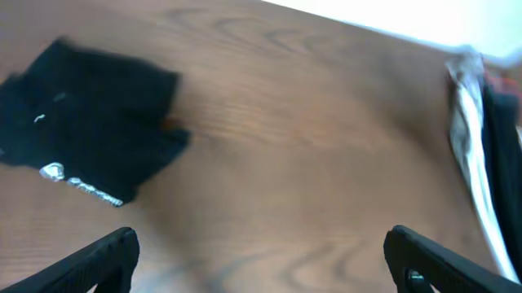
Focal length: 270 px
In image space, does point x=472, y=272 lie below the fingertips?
yes
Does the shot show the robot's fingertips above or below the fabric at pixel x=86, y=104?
below
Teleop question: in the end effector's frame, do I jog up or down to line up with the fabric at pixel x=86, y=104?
down
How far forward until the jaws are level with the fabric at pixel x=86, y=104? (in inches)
about 10.0 in
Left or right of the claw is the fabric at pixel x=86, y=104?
left
